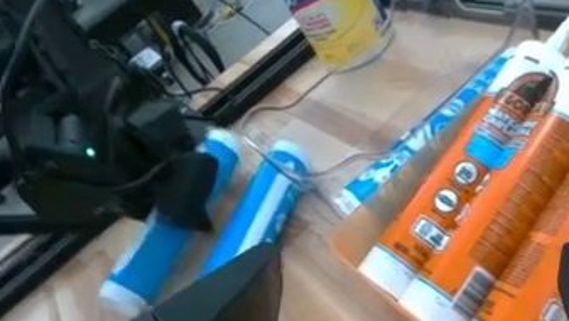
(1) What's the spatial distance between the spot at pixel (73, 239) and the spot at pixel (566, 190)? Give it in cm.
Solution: About 63.5 centimeters apart.
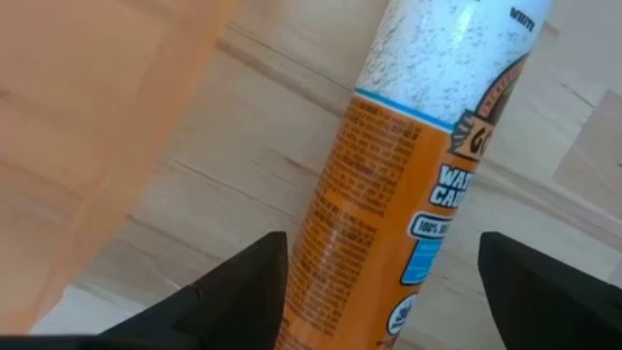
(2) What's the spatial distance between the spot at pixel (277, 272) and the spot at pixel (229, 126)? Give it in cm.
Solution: About 8.9 centimeters apart.
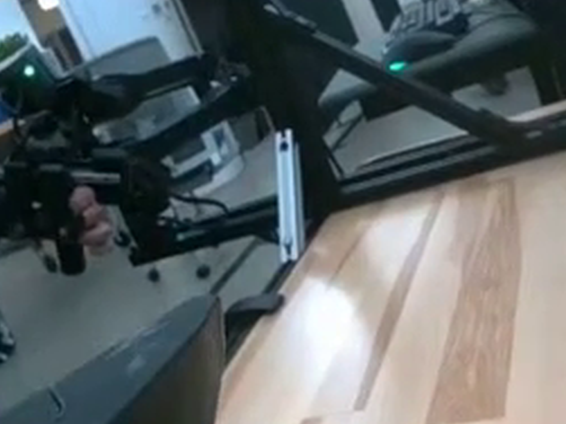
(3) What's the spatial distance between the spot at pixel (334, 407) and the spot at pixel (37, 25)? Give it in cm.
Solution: About 518.7 centimeters apart.
